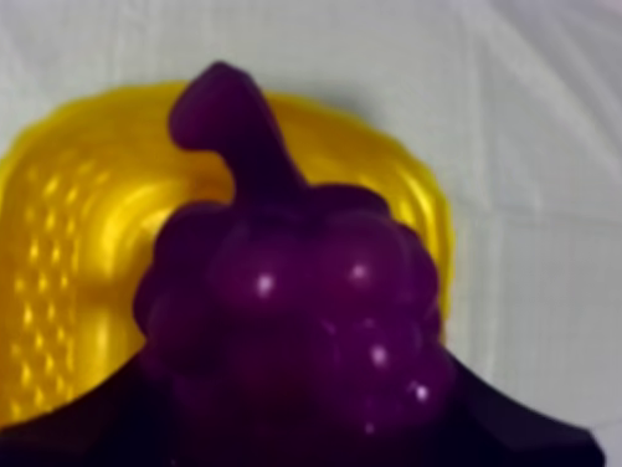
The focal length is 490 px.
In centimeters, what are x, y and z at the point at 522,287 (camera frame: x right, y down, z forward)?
(14.3, 3.7, 30.5)

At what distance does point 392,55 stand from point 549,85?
0.129 meters

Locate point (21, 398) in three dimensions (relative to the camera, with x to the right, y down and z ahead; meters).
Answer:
(-0.123, 0.070, 0.170)

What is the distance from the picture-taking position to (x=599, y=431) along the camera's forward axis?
1.070 feet

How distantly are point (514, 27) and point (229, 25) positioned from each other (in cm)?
20.6

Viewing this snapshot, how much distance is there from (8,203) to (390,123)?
0.217m

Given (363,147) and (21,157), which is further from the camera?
(363,147)

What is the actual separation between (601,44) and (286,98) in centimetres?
32.2

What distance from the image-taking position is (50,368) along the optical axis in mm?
198

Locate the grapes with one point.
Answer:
(288, 298)

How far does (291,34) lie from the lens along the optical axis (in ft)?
0.896

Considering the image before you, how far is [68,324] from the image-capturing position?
0.712ft

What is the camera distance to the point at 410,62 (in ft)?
0.952

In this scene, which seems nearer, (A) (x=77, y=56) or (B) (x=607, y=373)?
(A) (x=77, y=56)

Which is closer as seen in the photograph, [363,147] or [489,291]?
[363,147]

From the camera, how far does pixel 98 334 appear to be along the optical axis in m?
0.237

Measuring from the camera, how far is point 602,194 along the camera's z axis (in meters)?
0.326

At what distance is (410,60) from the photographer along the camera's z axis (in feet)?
0.952
